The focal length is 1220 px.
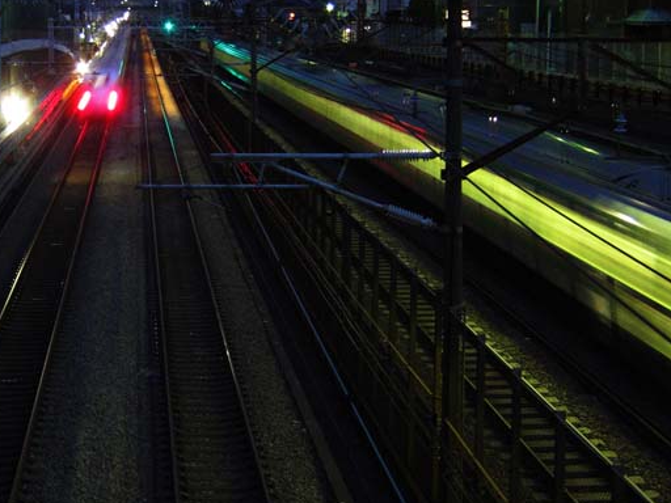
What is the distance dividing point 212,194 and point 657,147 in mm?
13250

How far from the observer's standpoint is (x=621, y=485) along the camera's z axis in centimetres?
624

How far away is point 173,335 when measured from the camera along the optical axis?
52.2 ft

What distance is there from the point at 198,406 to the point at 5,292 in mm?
6400

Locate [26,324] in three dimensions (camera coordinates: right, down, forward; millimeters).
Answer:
(-4198, 992, 16395)

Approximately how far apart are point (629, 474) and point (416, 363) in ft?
6.84

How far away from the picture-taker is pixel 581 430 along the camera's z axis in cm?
1177

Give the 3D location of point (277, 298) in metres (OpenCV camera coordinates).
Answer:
(-0.87, 0.69, 18.23)

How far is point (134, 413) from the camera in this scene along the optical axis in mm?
12825

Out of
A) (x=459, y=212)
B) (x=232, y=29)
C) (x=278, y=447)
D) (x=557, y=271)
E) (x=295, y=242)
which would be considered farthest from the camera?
(x=232, y=29)

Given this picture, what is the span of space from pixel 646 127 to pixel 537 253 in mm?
10257

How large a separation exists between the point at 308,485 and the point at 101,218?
15.4 meters

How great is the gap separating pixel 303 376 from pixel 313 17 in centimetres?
1594

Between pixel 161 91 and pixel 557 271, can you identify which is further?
pixel 161 91

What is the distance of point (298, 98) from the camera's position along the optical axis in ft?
126

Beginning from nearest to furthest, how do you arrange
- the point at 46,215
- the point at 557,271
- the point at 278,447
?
1. the point at 278,447
2. the point at 557,271
3. the point at 46,215

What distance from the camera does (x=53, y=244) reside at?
22.3 metres

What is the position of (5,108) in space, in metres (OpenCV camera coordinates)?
(-11.21, -4.89, 40.90)

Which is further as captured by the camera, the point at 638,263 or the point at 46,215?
the point at 46,215

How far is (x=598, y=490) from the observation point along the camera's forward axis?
10351 millimetres

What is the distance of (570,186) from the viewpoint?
15.1 metres

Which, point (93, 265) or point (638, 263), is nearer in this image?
point (638, 263)

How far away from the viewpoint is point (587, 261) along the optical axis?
1457 cm
